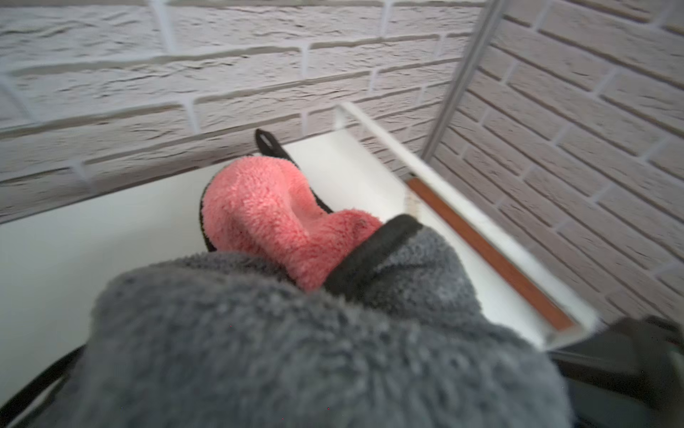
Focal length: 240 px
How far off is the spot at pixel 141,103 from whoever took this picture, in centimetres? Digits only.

28.6

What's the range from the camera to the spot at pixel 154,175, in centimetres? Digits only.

35.0

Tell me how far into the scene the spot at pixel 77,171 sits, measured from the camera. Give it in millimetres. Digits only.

296

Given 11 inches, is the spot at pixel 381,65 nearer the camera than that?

no

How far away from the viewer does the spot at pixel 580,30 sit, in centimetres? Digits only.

40.4

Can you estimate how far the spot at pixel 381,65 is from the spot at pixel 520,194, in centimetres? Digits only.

44.8

